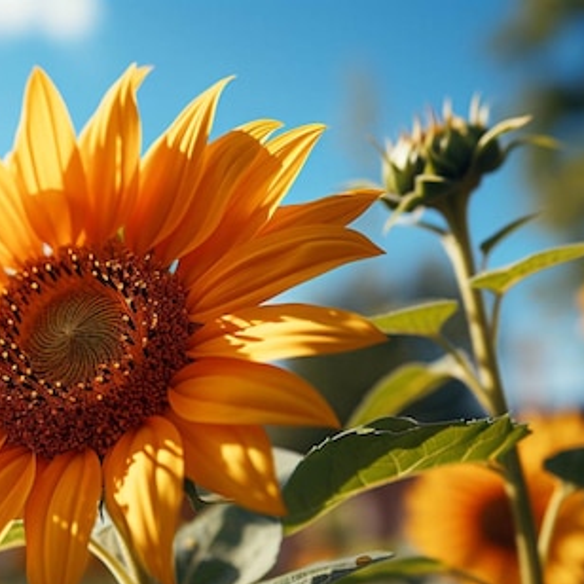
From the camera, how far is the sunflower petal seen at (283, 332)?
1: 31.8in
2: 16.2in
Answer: 2
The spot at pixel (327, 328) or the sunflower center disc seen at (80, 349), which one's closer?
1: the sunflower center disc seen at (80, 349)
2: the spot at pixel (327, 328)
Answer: 2
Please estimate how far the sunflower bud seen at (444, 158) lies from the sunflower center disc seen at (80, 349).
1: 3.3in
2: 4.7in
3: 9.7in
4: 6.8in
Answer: 2
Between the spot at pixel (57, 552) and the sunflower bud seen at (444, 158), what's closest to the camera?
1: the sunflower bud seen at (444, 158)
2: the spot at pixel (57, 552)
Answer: 2
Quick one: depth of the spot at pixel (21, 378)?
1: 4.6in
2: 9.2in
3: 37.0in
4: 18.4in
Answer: 4
